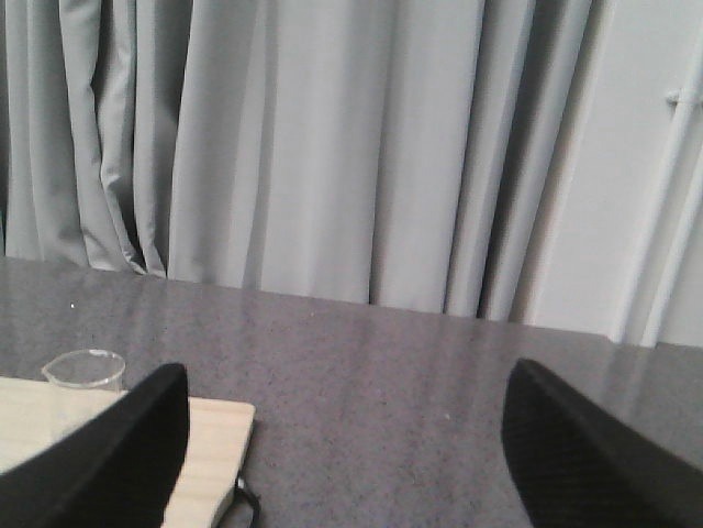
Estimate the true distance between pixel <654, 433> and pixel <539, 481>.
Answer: Approximately 0.544 m.
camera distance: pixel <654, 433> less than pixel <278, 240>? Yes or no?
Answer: yes
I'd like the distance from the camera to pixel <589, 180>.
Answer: It's about 0.735 m away.
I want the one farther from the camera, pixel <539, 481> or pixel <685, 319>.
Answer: Pixel <685, 319> is more distant.
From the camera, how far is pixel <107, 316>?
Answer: Around 0.638 m.
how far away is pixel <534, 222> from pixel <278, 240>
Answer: It comes to 0.373 m.
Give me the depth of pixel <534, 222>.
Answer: Somewhere near 0.774 m.
